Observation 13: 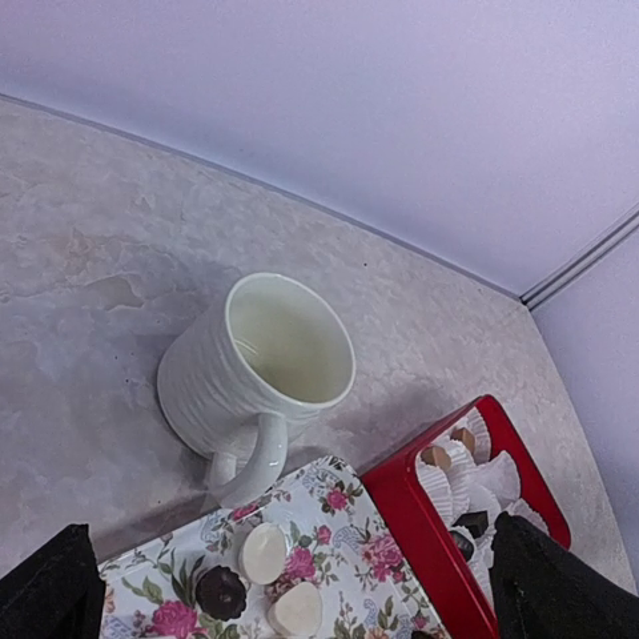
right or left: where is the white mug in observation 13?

left

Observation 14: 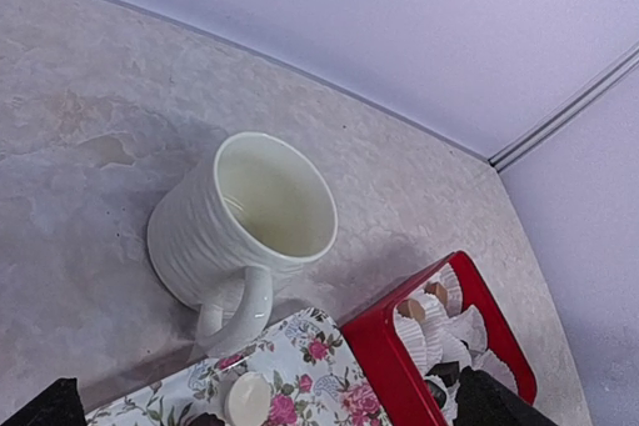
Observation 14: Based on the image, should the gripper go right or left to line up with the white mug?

left

